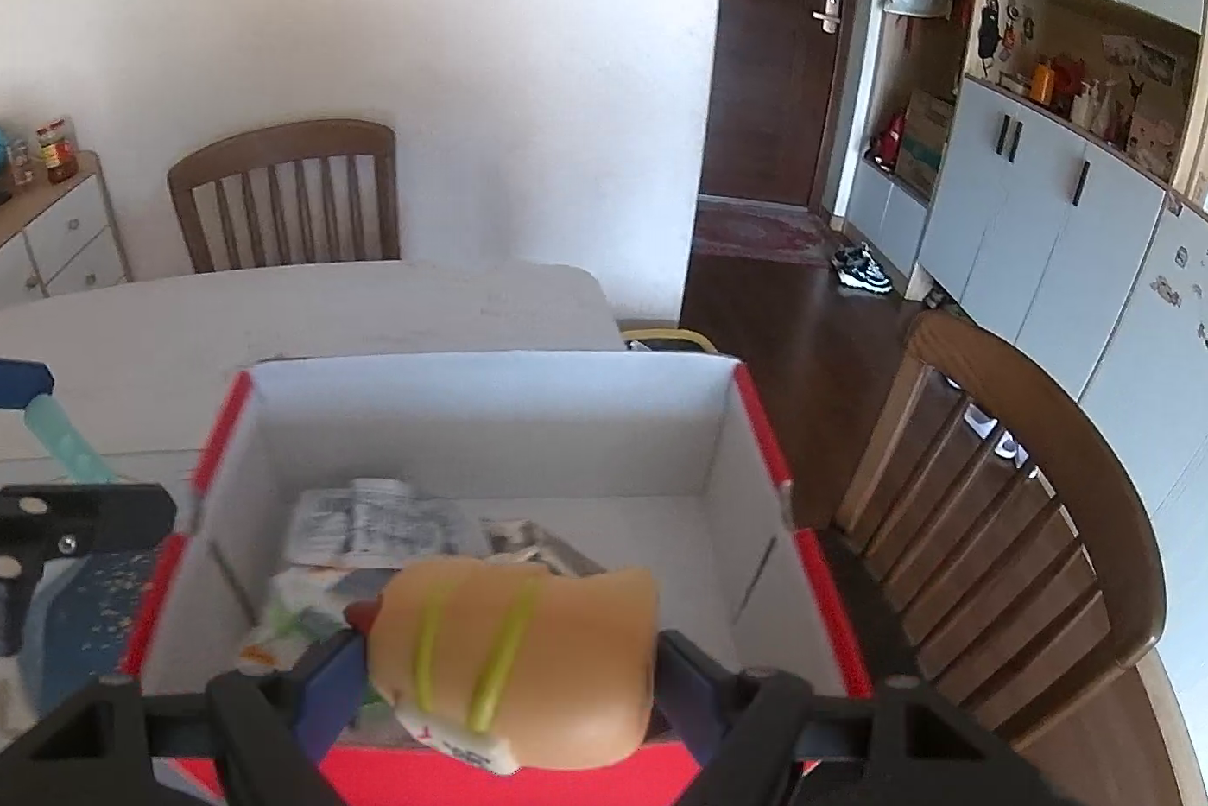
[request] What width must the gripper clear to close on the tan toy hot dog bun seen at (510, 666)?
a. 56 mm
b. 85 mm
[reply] a. 56 mm
